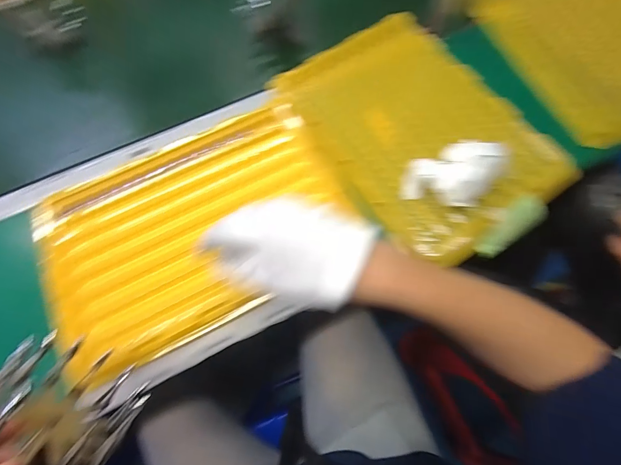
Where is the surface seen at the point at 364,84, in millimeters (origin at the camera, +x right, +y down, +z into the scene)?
(81, -222, 464)

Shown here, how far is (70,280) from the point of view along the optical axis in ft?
1.22

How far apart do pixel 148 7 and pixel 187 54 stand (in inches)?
5.78

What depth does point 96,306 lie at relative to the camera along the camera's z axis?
1.175 ft

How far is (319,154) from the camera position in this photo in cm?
42.6

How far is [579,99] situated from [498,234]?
273 millimetres

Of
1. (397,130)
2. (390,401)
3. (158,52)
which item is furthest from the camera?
(158,52)

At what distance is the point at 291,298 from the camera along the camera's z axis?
36.9cm

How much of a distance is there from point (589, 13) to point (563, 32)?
0.150ft

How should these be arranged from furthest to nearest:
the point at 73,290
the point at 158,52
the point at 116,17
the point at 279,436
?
the point at 158,52 > the point at 116,17 > the point at 279,436 > the point at 73,290

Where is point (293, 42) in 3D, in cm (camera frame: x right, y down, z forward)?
(-2.8, -33.0, 53.5)

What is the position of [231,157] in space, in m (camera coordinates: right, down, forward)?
(-0.111, -0.105, 0.432)

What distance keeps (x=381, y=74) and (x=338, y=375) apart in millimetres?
491

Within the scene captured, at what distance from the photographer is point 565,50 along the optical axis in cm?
48.0

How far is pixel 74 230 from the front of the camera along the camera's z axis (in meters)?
0.39

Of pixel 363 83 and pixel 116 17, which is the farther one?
pixel 116 17

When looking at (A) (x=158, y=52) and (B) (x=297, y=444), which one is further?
(A) (x=158, y=52)

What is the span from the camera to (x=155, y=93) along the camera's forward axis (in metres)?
0.87

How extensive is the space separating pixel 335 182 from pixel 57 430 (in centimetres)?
36.0

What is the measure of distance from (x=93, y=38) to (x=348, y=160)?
0.67 meters

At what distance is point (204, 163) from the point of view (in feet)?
1.41

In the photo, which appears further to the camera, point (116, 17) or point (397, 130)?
point (116, 17)

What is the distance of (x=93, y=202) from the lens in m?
0.40
